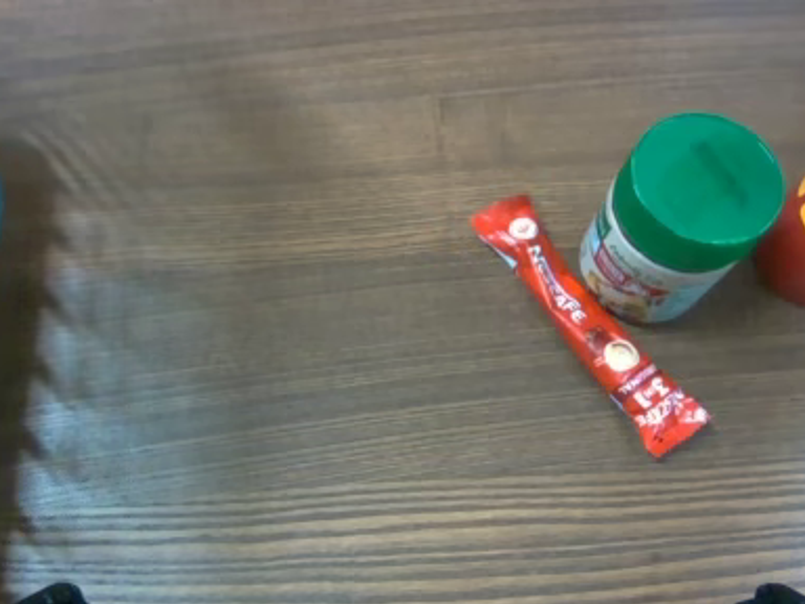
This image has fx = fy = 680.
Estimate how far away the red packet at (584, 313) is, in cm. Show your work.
Real span ≈ 15.2 cm
Edge pixels: (497, 203), (685, 440)
Span in pixels = √((685 - 497)² + (440 - 203)²) = 303 px
Depth = focal length · real span / span in pixels = 680 · 15.2 / 303 = 34.1 cm
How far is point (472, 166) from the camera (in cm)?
37.9
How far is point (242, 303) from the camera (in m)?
0.349
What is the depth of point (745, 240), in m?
0.275
